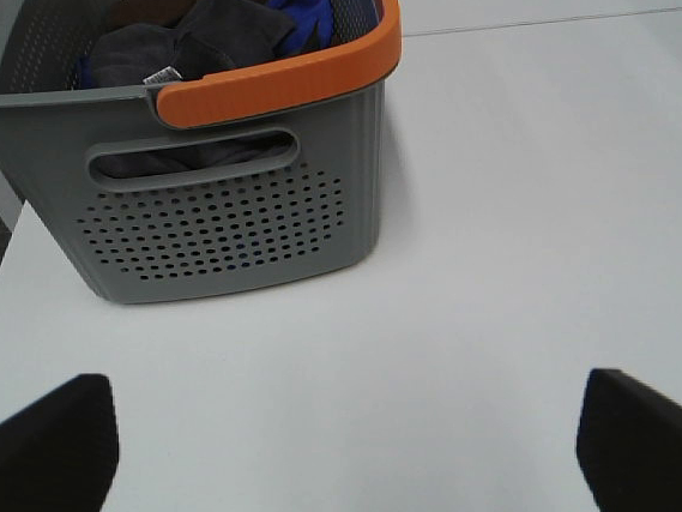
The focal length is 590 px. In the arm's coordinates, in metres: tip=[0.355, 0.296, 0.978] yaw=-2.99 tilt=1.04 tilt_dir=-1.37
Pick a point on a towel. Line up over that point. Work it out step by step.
Towel: at (195, 46)
Where the gripper would land: below the image
Offset right in the image ≈ -0.133 m
Offset up in the image ≈ 0.395 m
Image right, in the arm's axes = (cos(yaw), sin(yaw)) = (cos(-2.99), sin(-2.99)) = (-0.989, -0.151)
Image up, in the arm's axes = (-sin(yaw), cos(yaw)) = (0.151, -0.989)
Move = offset right * image right + offset up * image up = -0.133 * (-0.989, -0.151) + 0.395 * (0.151, -0.989) = (0.191, -0.371) m
Target = tip + move = (0.355, 0.296) + (0.191, -0.371) = (0.546, -0.075) m
Distance to move = sqrt(0.191^2 + (-0.371)^2) = 0.417 m
Lined up before the move (within 0.02 m)? 0.417 >= 0.02, so no
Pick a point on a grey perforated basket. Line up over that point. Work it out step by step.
Grey perforated basket: at (231, 226)
Where the gripper would land: below the image
Offset right in the image ≈ -0.087 m
Offset up in the image ≈ 0.215 m
Image right, in the arm's axes = (cos(yaw), sin(yaw)) = (cos(-2.99), sin(-2.99)) = (-0.989, -0.151)
Image up, in the arm's axes = (-sin(yaw), cos(yaw)) = (0.151, -0.989)
Move = offset right * image right + offset up * image up = -0.087 * (-0.989, -0.151) + 0.215 * (0.151, -0.989) = (0.119, -0.199) m
Target = tip + move = (0.355, 0.296) + (0.119, -0.199) = (0.474, 0.097) m
Distance to move = sqrt(0.119^2 + (-0.199)^2) = 0.232 m
Lined up before the move (within 0.02 m)? 0.232 >= 0.02, so no
